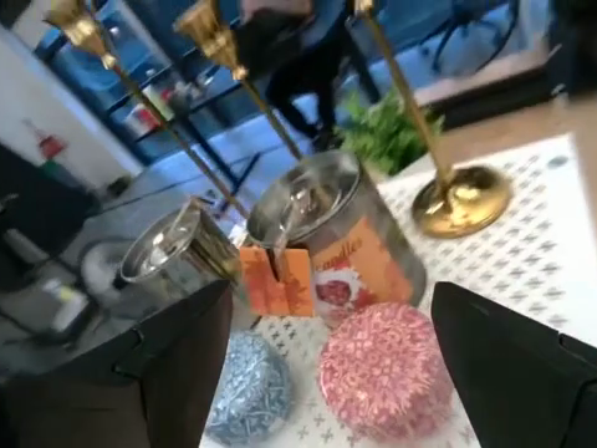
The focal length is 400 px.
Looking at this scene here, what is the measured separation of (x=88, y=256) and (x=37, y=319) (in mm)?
989

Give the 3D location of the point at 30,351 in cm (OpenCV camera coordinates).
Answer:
(-178.4, 84.8, 262.1)

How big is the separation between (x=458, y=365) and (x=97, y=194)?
16.154 feet

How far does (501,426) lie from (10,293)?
11.370 ft

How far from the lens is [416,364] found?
0.175 m

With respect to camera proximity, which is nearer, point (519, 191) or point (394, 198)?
point (519, 191)

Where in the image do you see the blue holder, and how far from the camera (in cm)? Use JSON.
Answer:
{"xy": [246, 386], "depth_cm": 22.0}

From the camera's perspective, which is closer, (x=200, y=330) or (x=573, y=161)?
(x=200, y=330)

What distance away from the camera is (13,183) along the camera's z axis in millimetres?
3108

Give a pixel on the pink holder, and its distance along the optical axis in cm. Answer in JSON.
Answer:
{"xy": [381, 361], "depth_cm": 18.6}

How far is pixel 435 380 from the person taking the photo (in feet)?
0.557

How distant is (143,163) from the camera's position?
4.849 meters

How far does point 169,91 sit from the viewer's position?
262.5 cm

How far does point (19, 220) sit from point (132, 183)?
6.406ft

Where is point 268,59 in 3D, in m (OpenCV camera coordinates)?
(-0.160, -0.859, 2.100)

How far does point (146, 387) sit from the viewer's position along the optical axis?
0.195 ft

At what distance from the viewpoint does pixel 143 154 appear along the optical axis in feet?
15.482

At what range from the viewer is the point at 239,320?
308mm

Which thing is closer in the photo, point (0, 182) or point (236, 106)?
point (0, 182)
